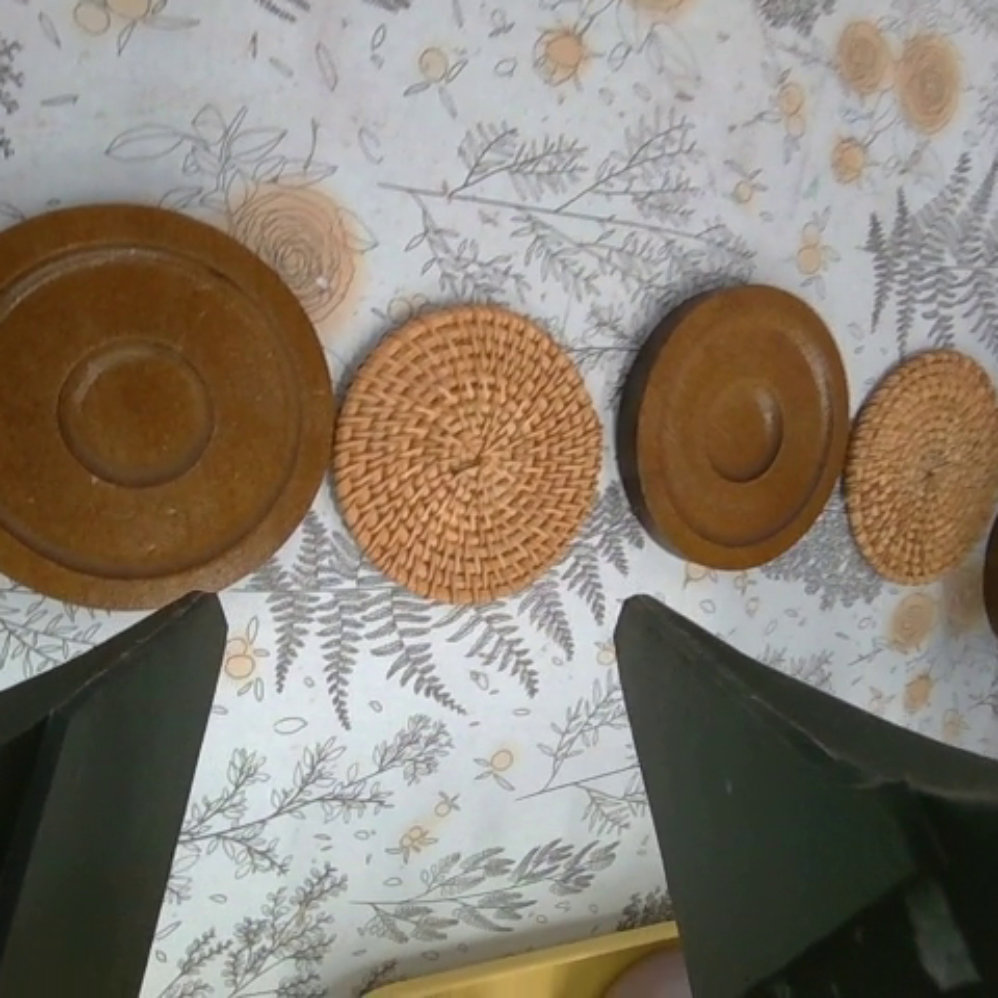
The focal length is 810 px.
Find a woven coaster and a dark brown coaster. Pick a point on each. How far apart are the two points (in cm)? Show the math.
Woven coaster: pixel (466, 431), depth ≈ 26.4 cm
Dark brown coaster: pixel (121, 406), depth ≈ 21.9 cm
Offset in the image plane ≈ 9.5 cm
Depth offset = 26.4 − 21.9 = 4.5 cm
Total distance = √(offset in the image plane² + depth offset²) = √(9.5² + 4.5²) = 10.5 cm
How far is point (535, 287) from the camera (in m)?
0.27
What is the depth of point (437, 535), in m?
0.27
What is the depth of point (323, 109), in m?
0.24
